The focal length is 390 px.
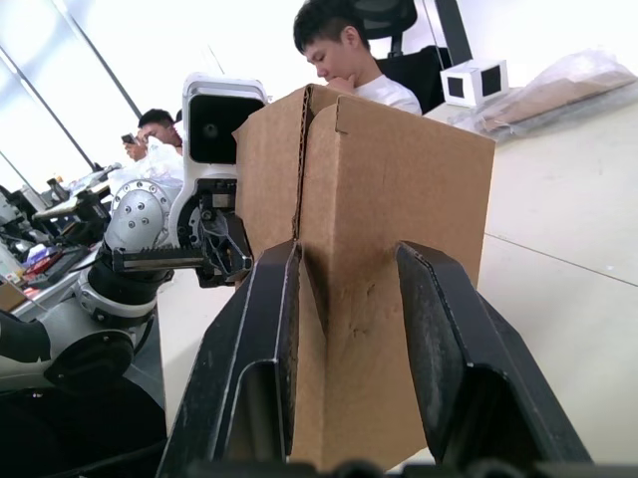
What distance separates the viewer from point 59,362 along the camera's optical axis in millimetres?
319

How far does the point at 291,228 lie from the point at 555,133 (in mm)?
550

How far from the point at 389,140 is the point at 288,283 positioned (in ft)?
0.163

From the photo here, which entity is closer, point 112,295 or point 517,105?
point 112,295

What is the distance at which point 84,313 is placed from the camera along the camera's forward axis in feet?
1.075

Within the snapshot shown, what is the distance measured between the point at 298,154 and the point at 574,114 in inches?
23.13

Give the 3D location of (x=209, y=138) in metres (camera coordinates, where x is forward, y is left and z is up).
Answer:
(0.216, 0.058, 0.052)

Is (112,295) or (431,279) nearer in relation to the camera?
(431,279)

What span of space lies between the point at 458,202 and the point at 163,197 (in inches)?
10.23

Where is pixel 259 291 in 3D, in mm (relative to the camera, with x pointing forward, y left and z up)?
(70, 10, -11)

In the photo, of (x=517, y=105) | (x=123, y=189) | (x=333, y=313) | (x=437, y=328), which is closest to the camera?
(x=437, y=328)

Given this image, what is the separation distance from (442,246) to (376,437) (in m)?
0.059

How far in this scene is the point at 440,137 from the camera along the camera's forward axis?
0.369 feet

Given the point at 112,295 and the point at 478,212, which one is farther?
the point at 112,295

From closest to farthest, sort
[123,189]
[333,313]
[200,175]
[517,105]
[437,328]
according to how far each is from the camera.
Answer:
[437,328]
[333,313]
[200,175]
[123,189]
[517,105]

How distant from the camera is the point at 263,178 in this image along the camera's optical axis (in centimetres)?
13.8

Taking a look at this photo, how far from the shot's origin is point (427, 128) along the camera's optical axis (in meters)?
0.109

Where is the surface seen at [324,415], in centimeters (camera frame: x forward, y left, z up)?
(9.9, -0.3, -4.7)

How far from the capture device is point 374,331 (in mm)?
103

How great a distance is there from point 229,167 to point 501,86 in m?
0.678

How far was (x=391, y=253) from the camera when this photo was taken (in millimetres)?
104

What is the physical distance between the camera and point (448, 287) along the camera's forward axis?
0.230 ft

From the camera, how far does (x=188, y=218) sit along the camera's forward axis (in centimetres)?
22.8
